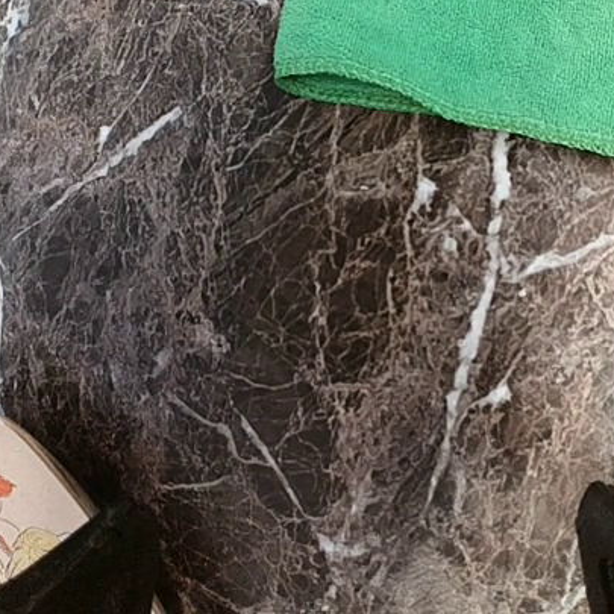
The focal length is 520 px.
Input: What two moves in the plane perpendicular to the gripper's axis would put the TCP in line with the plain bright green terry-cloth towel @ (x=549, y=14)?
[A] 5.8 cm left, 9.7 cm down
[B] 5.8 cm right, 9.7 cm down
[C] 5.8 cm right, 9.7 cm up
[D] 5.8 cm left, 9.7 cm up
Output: [C]
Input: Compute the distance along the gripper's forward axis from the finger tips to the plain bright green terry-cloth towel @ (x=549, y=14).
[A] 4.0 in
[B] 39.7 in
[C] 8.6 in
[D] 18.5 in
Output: [A]
